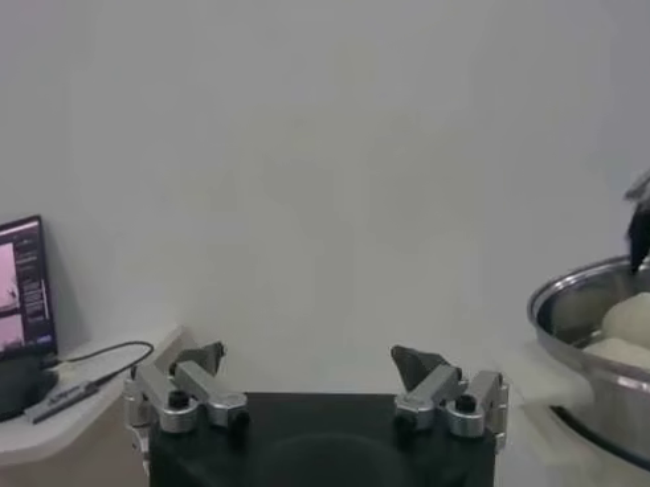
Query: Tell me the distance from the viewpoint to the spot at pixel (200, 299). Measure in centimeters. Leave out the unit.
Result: 75.1
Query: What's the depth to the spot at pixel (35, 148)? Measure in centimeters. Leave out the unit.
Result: 74.2
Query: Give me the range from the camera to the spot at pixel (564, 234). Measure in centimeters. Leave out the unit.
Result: 69.0
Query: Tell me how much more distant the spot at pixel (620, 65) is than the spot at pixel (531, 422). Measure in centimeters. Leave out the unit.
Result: 24.8
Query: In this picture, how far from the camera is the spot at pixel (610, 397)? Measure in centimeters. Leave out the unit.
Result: 31.4
